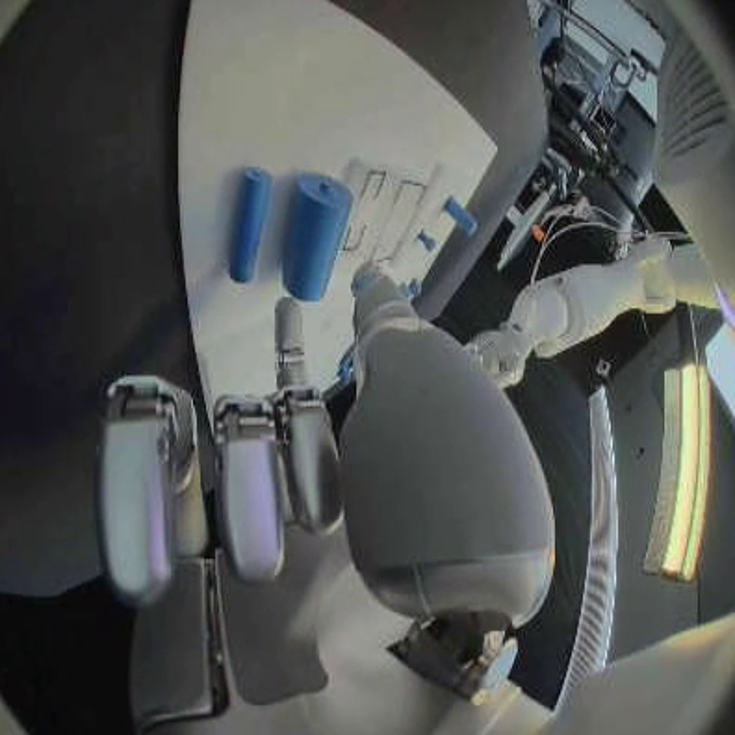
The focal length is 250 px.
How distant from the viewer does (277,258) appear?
0.155m

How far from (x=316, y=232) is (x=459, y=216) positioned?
8.23 inches

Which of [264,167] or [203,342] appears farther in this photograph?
[203,342]

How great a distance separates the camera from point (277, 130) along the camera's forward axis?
9.7 centimetres

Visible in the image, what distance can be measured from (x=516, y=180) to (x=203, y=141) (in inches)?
26.30

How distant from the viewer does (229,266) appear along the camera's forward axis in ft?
0.418

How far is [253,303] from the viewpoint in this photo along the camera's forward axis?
0.535 ft

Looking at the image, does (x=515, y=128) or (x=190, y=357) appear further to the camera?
(x=515, y=128)

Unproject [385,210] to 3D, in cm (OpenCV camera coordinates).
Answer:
(1.6, -10.0, 18.5)

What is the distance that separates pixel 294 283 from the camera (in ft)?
0.508

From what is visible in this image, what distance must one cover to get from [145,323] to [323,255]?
0.111 meters

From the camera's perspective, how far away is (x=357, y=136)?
13.3 cm

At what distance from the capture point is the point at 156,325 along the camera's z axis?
0.365 ft

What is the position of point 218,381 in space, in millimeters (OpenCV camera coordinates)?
(-125, 9, 185)

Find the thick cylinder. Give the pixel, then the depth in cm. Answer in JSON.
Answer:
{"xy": [318, 242], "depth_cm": 13.5}

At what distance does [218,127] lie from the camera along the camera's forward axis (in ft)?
0.245

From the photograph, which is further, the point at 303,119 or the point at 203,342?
the point at 203,342

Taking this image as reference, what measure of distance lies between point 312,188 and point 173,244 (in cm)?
7.7
